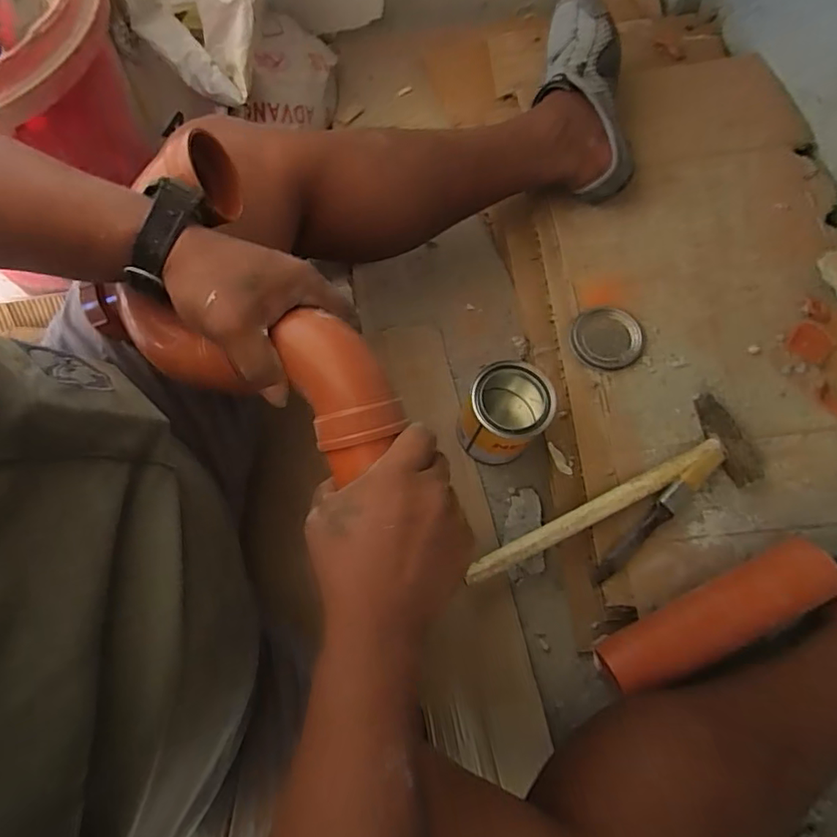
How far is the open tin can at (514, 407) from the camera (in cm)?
56.0
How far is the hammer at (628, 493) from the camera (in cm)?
50.8
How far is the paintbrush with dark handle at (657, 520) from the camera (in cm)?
52.1
